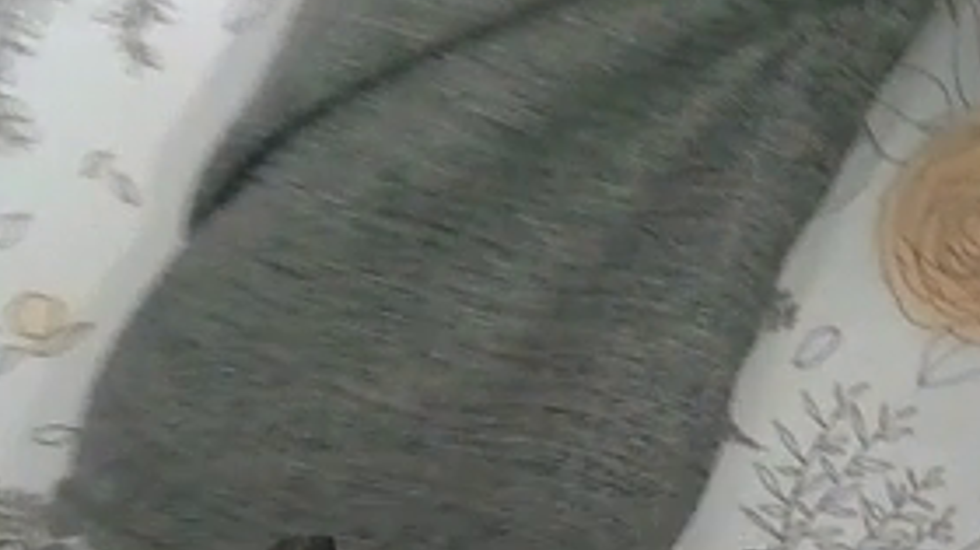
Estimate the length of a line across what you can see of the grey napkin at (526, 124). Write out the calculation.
True size ≈ 8.1 cm
Endpoints: (299, 24), (789, 240)
Size in pixels = √((789 − 299)² + (240 − 24)²) = 535 px
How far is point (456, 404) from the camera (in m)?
0.207
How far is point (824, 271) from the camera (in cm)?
23.6
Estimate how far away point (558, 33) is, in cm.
19.4
